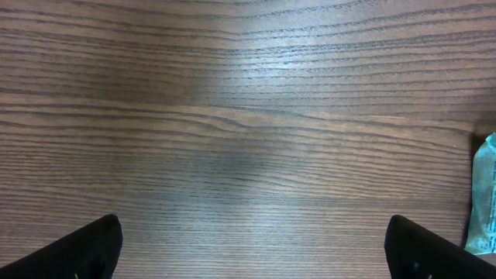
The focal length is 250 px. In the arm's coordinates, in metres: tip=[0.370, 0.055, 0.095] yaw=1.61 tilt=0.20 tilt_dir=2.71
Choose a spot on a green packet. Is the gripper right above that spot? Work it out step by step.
Green packet: pixel (481, 241)
Spot straight below the gripper: (235, 146)
Offset right in the image ≈ 0.244 m
Offset up in the image ≈ -0.104 m
Image right, in the arm's axes = (cos(yaw), sin(yaw)) = (cos(1.61), sin(1.61)) = (-0.039, 0.999)
Image up, in the arm's axes = (-sin(yaw), cos(yaw)) = (-0.999, -0.039)
Move = offset right × image right + offset up × image up = 0.244 × (-0.039, 0.999) + (-0.104) × (-0.999, -0.039) = (0.094, 0.248) m
New position = tip + move = (0.370, 0.055) + (0.094, 0.248) = (0.464, 0.303) m
Distance to move = √(0.094² + 0.248²) = 0.265 m
Lined up (within 0.02 m)? 0.265 ≥ 0.02, so no
